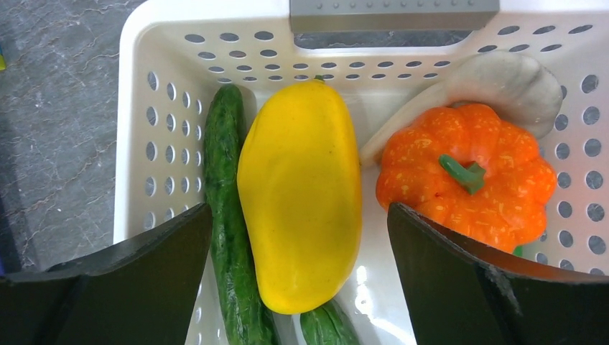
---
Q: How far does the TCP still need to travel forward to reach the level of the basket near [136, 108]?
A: 0.013 meters
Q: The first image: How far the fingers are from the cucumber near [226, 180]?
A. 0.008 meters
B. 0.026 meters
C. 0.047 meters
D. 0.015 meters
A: C
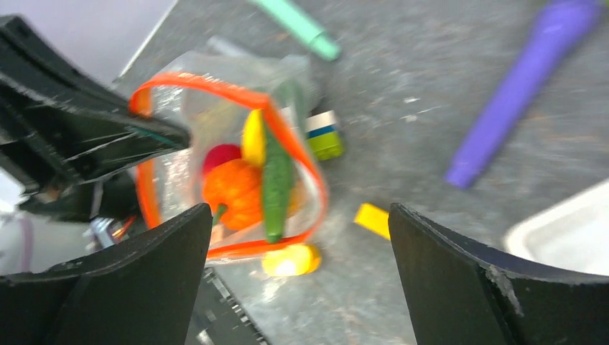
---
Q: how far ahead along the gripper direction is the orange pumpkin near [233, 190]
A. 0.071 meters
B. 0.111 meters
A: B
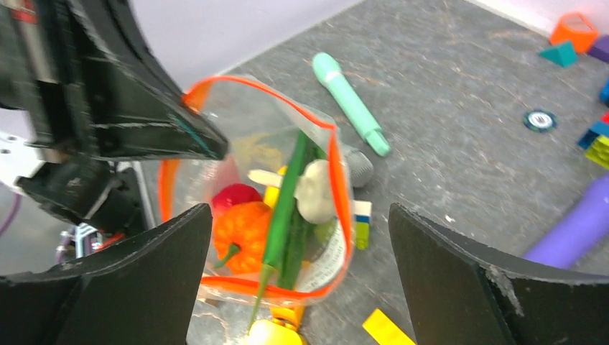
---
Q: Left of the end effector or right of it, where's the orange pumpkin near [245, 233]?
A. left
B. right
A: A
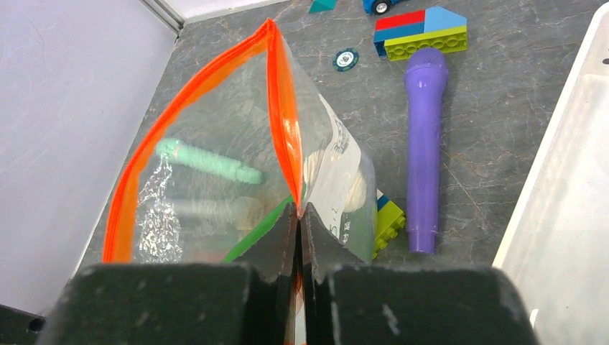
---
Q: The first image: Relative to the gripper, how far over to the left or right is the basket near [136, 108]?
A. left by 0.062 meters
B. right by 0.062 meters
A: A
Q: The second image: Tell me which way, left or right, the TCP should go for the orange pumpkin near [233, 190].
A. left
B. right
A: A
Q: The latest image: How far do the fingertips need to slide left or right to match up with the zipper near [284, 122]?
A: left by 0.006 meters
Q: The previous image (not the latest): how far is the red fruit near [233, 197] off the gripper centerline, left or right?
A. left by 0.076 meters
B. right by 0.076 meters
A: A
